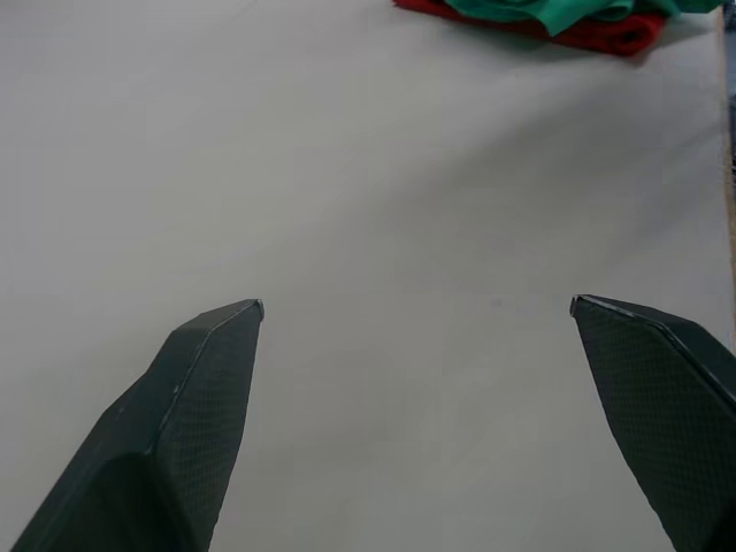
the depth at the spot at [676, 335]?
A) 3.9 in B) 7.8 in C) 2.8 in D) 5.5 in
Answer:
C
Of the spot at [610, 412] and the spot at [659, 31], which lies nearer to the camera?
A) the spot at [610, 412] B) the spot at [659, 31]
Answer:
A
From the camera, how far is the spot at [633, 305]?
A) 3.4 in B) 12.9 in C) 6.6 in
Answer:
A
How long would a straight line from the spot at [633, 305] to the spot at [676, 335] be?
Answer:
0.7 in
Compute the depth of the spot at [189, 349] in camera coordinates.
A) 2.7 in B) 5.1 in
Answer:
A
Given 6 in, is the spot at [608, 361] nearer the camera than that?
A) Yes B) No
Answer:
A
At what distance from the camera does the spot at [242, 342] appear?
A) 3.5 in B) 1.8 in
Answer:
A
